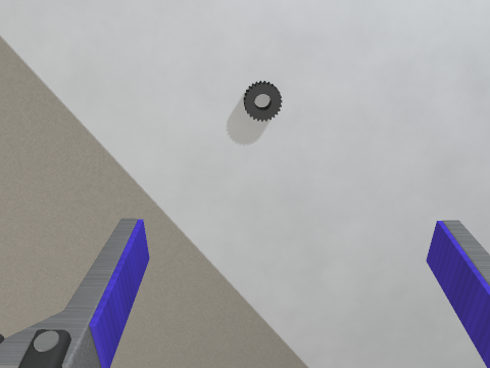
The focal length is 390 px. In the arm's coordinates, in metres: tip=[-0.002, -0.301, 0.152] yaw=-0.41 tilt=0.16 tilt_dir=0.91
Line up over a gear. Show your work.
Gear: at (268, 107)
Spot straight below the gripper: (258, 116)
Error right in the image ≈ 0.008 m
Error up in the image ≈ 0.007 m
Image right, in the arm's axes = (cos(yaw), sin(yaw)) = (cos(-0.41), sin(-0.41)) = (0.917, -0.399)
Image up, in the arm's axes = (-sin(yaw), cos(yaw)) = (0.399, 0.917)
Move = error right × image right + error up × image up = 0.008 × (0.917, -0.399) + 0.007 × (0.399, 0.917) = (0.010, 0.003) m
Goal = tip + move = (-0.002, -0.301) + (0.010, 0.003) = (0.008, -0.298) m
Length of the move = √(0.010² + 0.003²) = 0.010 m
Already lined up (within 0.02 m)? 0.010 < 0.02, so yes
